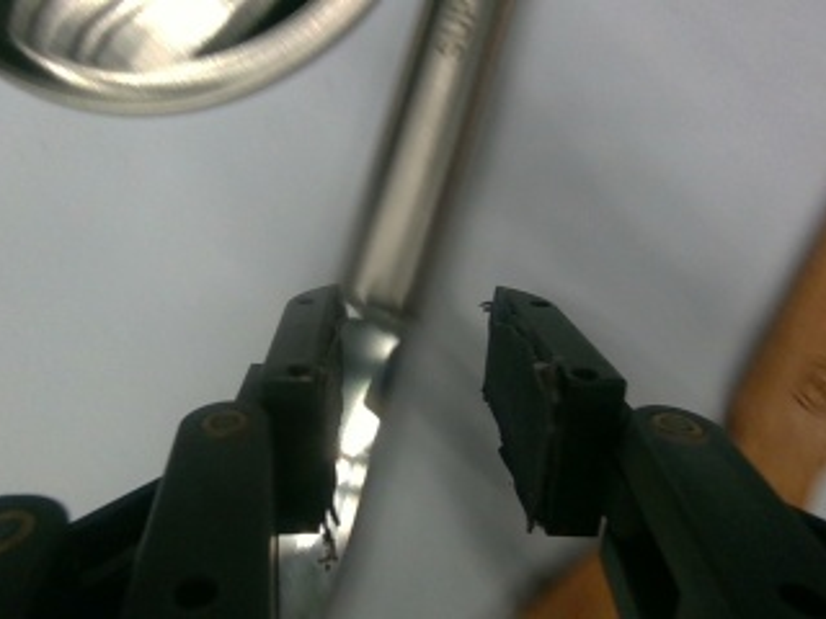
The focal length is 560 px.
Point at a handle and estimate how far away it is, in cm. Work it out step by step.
Location: (458, 37)
Edge pixels: (385, 140), (461, 165)
Size in pixels = sqrt((461 - 385)^2 + (165 - 140)^2) = 80 px
True size: about 2.0 cm
Distance from the camera = focal length * true size / size in pixels = 560 * 2.0 / 80 = 14.0 cm
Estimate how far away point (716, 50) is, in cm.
13.7
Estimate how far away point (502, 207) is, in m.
0.138
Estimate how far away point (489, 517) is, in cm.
13.6
